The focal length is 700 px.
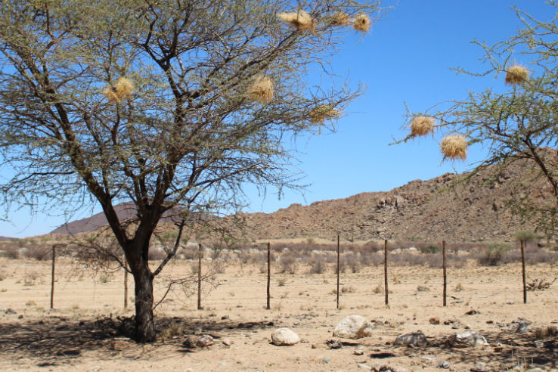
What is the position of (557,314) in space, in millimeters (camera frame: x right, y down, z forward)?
(7116, 3275, 18075)

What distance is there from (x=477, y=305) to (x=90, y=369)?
12.4 meters

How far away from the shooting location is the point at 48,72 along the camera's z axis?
13.2 m

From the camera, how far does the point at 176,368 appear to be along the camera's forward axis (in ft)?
39.8

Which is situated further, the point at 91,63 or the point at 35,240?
the point at 35,240

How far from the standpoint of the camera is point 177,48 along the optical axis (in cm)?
1424

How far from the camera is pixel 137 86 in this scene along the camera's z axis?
1204cm

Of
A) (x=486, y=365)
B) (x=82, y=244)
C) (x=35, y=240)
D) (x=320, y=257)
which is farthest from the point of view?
(x=35, y=240)

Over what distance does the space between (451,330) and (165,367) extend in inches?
264

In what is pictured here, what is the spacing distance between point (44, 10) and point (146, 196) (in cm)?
410

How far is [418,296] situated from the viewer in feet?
78.9

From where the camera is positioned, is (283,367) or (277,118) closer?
(283,367)

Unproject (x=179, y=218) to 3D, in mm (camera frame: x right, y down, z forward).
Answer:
(-2218, 722, 15725)

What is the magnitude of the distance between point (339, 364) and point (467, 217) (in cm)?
6626

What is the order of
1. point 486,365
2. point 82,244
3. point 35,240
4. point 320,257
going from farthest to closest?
1. point 35,240
2. point 320,257
3. point 82,244
4. point 486,365

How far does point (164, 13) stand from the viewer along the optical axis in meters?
13.6

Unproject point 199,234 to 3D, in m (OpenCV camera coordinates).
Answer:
(-1.71, 1.03, 15.31)

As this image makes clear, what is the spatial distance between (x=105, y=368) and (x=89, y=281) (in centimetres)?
2178

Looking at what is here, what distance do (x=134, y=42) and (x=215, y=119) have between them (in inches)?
87.0

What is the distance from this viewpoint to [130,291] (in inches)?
1042

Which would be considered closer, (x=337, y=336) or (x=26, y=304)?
(x=337, y=336)

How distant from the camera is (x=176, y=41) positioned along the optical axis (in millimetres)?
13901

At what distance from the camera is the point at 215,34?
46.4 ft
